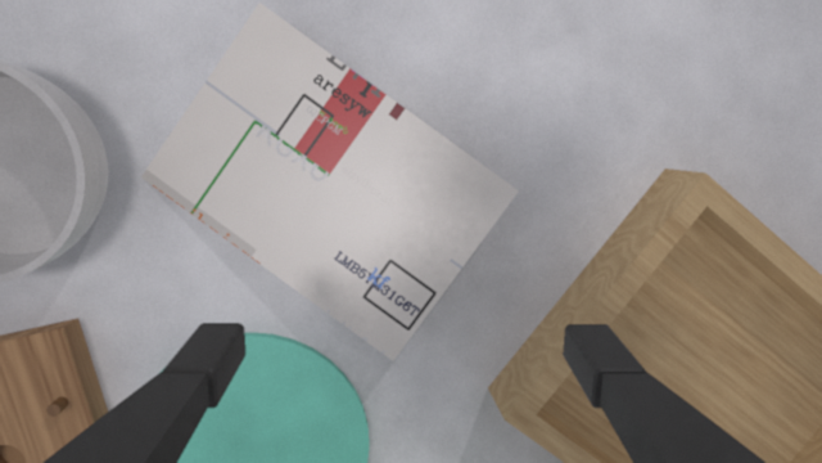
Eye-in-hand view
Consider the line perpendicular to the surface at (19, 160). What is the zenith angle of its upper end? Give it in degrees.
0°
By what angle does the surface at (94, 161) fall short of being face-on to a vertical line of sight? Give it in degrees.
86°
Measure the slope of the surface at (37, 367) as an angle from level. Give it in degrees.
0°
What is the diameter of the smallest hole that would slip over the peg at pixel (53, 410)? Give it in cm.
0.4 cm
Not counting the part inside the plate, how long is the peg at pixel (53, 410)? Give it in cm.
0.6 cm
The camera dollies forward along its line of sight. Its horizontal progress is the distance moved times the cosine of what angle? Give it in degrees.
79°
